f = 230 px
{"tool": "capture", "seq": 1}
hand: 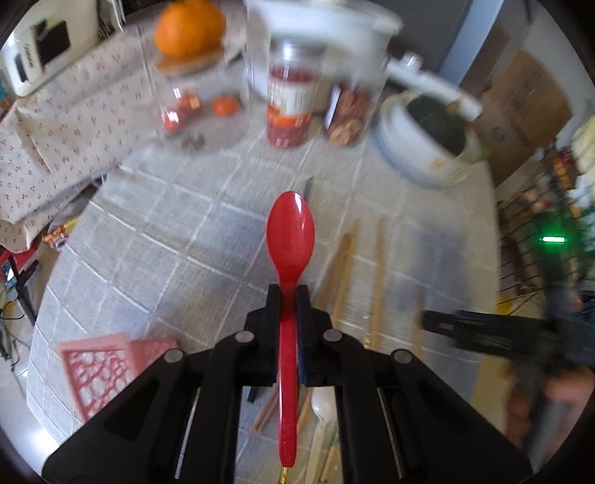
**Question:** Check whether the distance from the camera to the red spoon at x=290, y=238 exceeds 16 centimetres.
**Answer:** no

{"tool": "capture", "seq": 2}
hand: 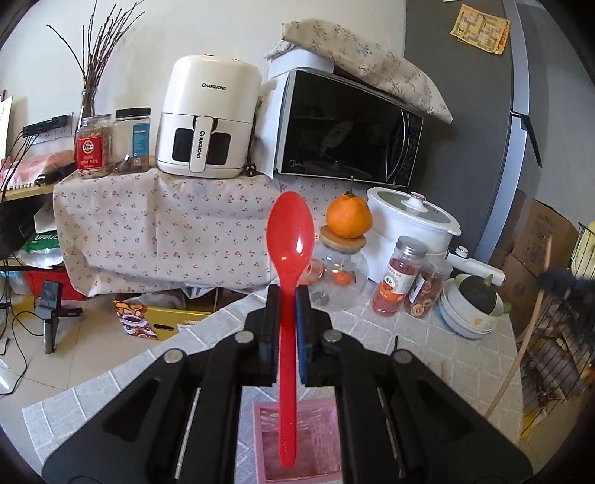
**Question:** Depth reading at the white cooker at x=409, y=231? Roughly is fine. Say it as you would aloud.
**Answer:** thirty-nine centimetres

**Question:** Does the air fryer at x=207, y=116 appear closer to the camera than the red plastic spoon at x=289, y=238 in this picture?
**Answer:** no

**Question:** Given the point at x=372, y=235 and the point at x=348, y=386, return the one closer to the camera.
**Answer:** the point at x=348, y=386

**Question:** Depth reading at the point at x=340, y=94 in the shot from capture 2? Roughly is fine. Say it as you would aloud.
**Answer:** forty-four centimetres

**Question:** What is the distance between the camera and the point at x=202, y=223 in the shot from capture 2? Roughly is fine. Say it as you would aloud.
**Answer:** fifty-two centimetres

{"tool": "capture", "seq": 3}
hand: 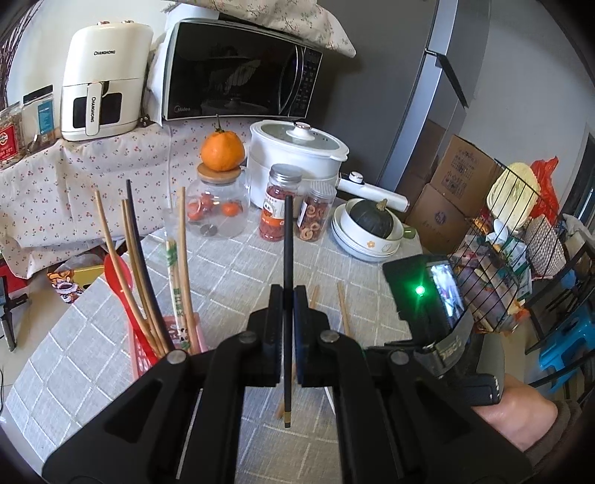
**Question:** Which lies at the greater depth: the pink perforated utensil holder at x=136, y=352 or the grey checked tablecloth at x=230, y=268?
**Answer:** the grey checked tablecloth

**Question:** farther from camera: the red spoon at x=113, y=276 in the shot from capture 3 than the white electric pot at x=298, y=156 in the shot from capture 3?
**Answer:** no

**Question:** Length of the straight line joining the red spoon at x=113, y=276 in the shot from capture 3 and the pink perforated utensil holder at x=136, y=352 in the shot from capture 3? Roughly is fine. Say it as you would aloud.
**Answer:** seven centimetres

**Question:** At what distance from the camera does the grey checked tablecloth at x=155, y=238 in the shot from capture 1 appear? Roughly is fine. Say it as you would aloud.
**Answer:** twenty-three centimetres

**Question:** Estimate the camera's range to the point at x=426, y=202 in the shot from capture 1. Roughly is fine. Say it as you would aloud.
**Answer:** twenty-eight centimetres

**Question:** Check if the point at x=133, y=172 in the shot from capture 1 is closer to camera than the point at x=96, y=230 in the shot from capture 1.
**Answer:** no

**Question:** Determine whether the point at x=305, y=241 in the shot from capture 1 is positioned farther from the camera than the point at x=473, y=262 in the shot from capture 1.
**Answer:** no

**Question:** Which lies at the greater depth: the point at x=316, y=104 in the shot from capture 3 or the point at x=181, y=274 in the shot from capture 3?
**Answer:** the point at x=316, y=104 in the shot from capture 3

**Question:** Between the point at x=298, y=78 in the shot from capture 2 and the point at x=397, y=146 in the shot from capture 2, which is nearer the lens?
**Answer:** the point at x=298, y=78 in the shot from capture 2

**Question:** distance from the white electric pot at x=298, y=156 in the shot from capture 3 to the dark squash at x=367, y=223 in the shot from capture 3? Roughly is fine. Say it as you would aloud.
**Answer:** nineteen centimetres

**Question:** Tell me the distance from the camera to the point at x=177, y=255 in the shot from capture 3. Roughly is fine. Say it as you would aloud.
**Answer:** eighteen centimetres

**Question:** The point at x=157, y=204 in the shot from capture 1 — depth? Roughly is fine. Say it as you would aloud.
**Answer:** twenty-four centimetres

